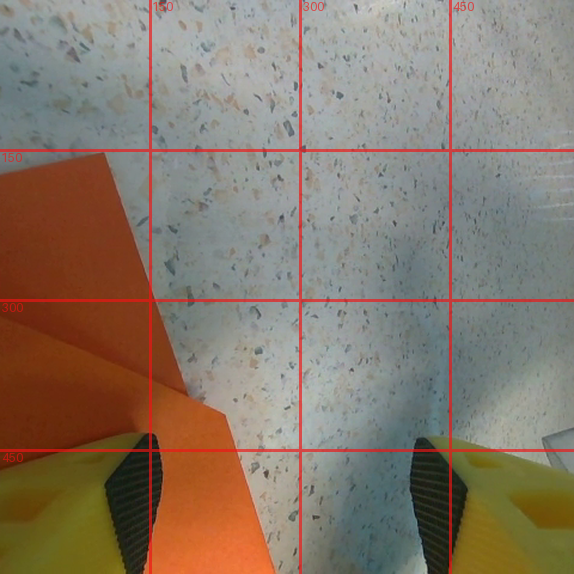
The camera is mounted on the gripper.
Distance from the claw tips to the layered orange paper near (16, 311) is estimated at 5.6 centimetres.
